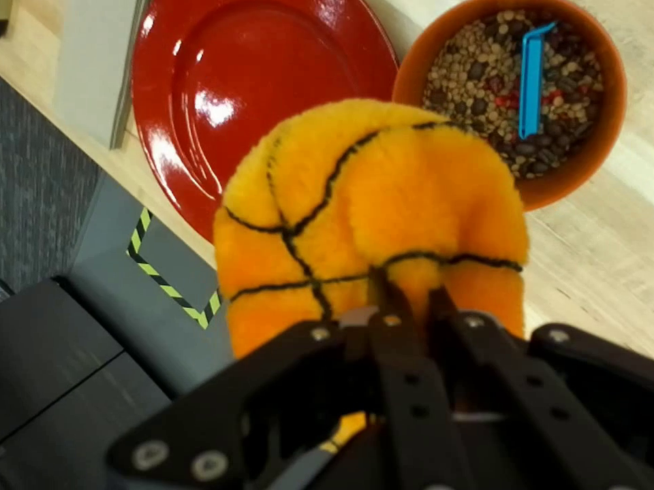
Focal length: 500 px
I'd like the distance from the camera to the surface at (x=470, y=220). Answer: That's 14.1 centimeters.
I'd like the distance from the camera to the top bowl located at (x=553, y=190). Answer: That's 27.9 centimeters.
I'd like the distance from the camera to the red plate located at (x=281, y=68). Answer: That's 39.0 centimeters.
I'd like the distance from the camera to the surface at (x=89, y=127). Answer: That's 51.0 centimeters.
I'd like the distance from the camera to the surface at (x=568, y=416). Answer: That's 8.7 centimeters.
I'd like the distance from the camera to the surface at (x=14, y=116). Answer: That's 211.2 centimeters.
